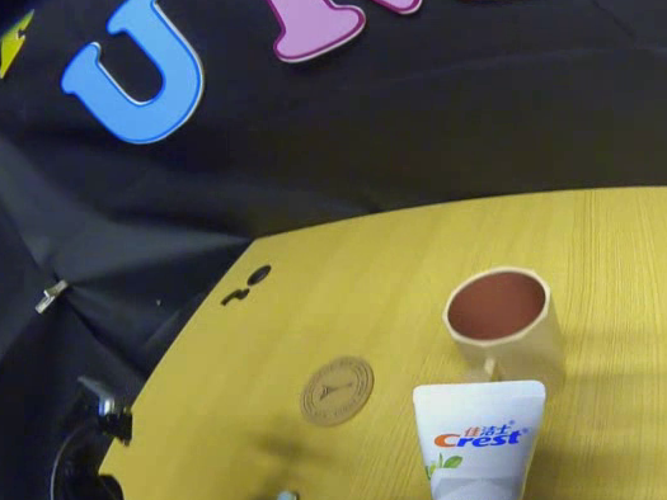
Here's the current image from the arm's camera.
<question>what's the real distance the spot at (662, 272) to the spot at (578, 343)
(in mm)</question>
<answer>About 132 mm.</answer>
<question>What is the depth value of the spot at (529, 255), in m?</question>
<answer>About 0.436 m.</answer>
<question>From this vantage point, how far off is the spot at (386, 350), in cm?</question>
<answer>About 42.6 cm.</answer>
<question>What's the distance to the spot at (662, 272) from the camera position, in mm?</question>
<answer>About 306 mm.</answer>
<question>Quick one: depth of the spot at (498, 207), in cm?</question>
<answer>About 56.1 cm.</answer>
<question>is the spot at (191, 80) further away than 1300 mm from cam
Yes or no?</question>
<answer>No.</answer>
